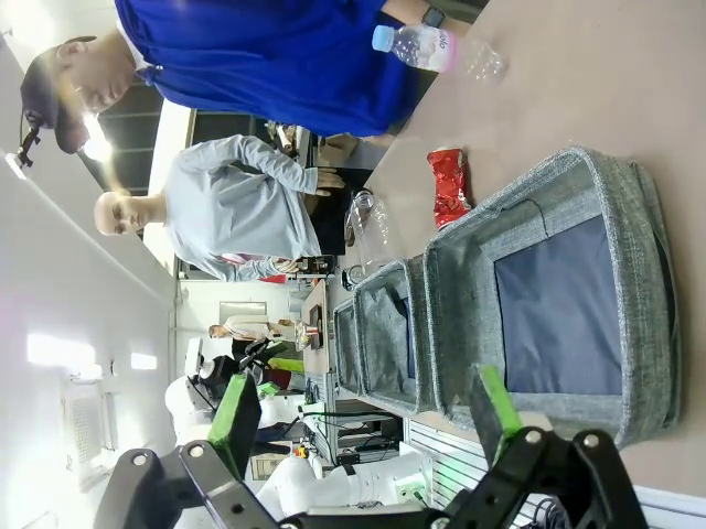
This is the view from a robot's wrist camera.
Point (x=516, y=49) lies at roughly 40.6 centimeters from the camera.
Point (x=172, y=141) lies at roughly 524.9 centimeters from the camera.
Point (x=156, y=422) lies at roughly 388.2 centimeters from the camera.
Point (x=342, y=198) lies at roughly 128.5 centimeters from the camera.
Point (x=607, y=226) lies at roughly 21.7 centimeters from the camera.
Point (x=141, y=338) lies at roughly 380.1 centimeters from the camera.
